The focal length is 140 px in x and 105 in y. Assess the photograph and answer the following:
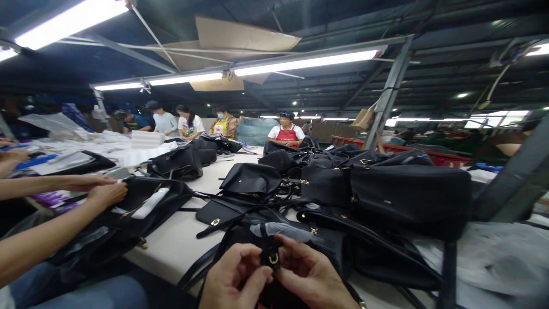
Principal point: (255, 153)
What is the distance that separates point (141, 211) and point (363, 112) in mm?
1564

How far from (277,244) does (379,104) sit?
1.465m

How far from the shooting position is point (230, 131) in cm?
197.0

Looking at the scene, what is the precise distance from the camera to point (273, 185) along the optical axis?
648 millimetres

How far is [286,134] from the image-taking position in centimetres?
181.6

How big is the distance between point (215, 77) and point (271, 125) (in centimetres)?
179.7

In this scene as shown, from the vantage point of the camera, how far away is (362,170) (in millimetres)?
471

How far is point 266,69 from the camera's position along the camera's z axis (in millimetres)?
1263

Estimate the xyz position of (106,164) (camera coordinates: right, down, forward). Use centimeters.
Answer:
(-104.8, 10.4, 95.3)

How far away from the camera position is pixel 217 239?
0.389 metres

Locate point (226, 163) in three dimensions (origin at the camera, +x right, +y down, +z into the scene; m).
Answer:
(-0.234, 0.112, 1.110)

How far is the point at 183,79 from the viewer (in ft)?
5.314

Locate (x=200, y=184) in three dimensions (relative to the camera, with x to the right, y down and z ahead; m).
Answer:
(-0.306, 0.232, 0.756)

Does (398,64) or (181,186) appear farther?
(398,64)

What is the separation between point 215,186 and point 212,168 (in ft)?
0.955

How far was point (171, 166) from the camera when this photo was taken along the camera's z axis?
765 millimetres

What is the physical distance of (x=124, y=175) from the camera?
0.768 meters

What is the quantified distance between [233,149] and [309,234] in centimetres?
128.0

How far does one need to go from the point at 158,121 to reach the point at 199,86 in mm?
1389
